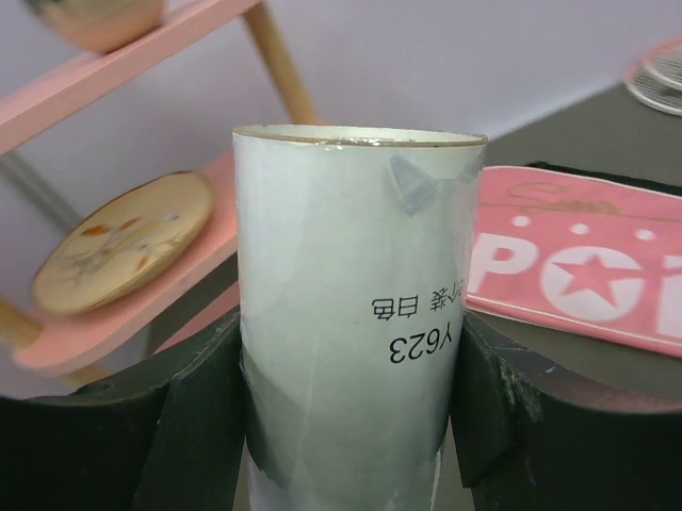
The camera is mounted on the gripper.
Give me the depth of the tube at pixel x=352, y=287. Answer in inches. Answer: 3.2 in
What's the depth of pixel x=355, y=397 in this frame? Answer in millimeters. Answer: 91 mm
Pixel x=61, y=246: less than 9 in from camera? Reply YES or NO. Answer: NO
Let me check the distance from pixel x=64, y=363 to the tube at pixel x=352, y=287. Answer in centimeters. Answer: 36.6 cm
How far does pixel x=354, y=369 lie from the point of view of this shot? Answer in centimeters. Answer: 8.8 cm
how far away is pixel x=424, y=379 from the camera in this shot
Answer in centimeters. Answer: 9.6 cm
